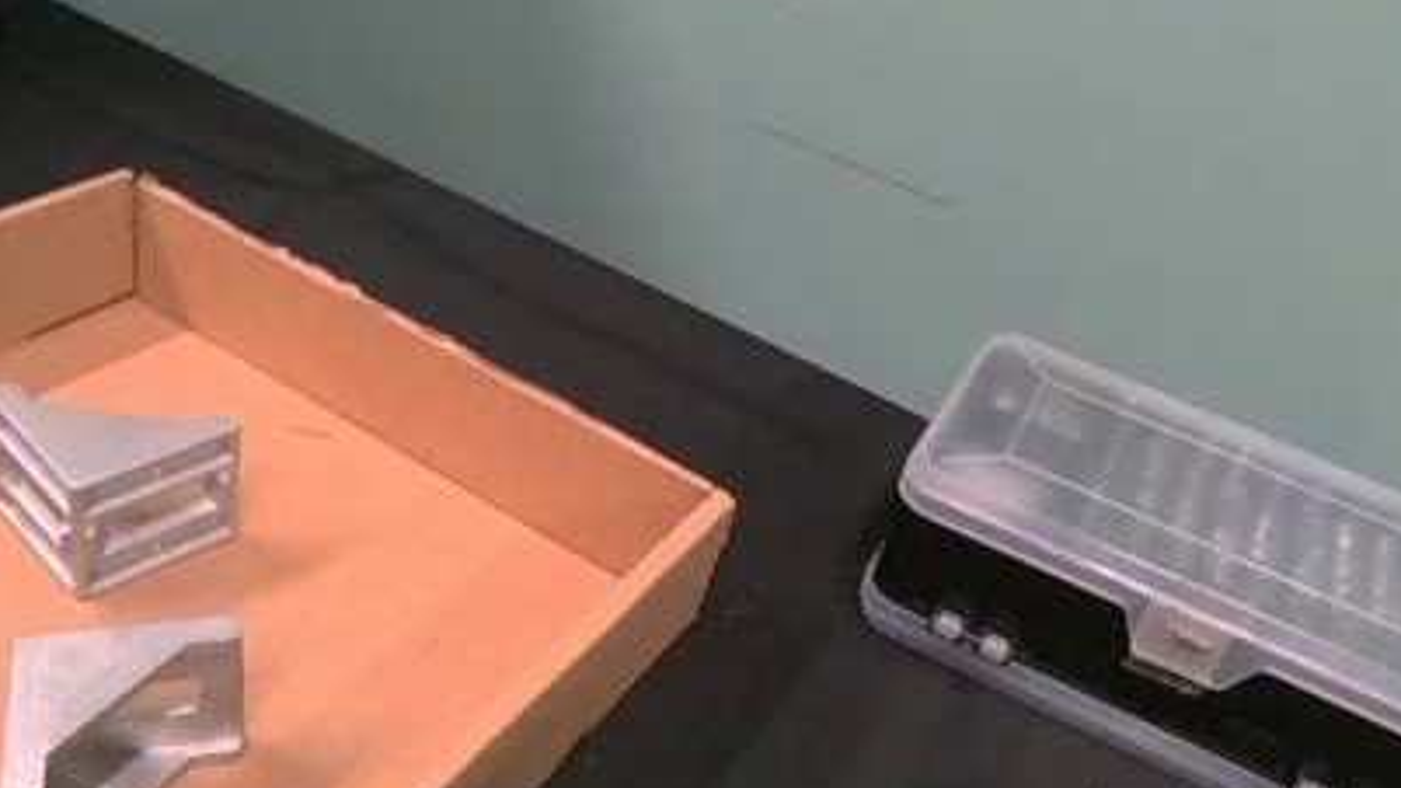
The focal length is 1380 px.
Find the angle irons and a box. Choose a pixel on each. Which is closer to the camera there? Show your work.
Angle irons: at (109, 482), depth ~ 29.6 cm
Box: at (479, 444), depth ~ 35.9 cm
Compare the depths: 29.6 < 35.9
Answer: angle irons
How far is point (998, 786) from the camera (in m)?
0.323
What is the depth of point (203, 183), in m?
0.464
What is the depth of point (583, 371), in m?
0.425
